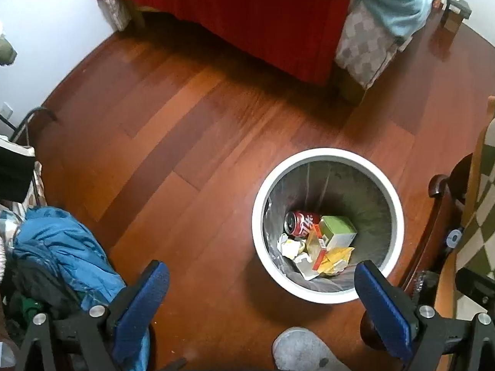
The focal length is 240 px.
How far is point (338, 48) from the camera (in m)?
0.514
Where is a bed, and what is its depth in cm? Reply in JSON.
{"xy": [242, 11], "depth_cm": 57.9}
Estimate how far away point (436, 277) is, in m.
0.440
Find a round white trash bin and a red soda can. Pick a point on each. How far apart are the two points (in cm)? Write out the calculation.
Round white trash bin: pixel (258, 202), depth ≈ 35.4 cm
Red soda can: pixel (298, 222), depth ≈ 51.4 cm
Gap across the image ≈ 10.0 cm
Depth gap = 51.4 − 35.4 = 16.0 cm
Straight-line distance = √(gap across the image² + depth gap²) = √(10.0² + 16.0²) = 18.9 cm
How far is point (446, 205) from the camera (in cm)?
53.3
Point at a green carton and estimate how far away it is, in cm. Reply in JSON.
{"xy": [339, 229], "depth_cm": 47.6}
